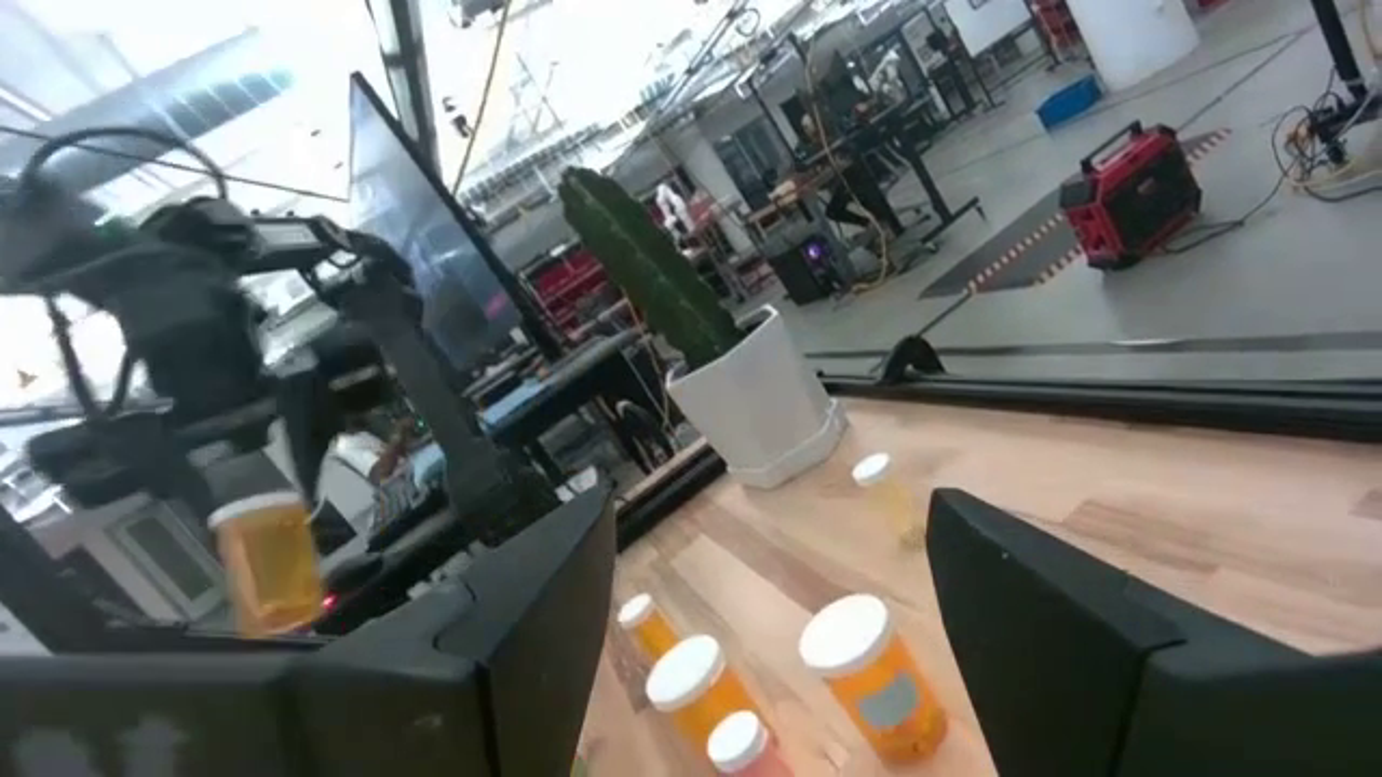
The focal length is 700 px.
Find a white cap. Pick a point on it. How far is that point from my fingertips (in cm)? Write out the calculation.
Where the fingertips would meet: pixel (765, 508), depth ≈ 10.9 cm
White cap: pixel (847, 635), depth ≈ 31.5 cm
Forward = object depth - fingertip depth = 31.5 - 10.9 = 20.6 cm
Right of the fingertips ≈ 5.7 cm
Down from the fingertips ≈ 9.3 cm
Total distance = √(forward² + right² + down²) = √(20.6² + 5.7² + 9.3²) = 23.3 cm
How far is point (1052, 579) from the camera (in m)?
0.071
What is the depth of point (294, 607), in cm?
37.7
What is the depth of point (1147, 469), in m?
0.397
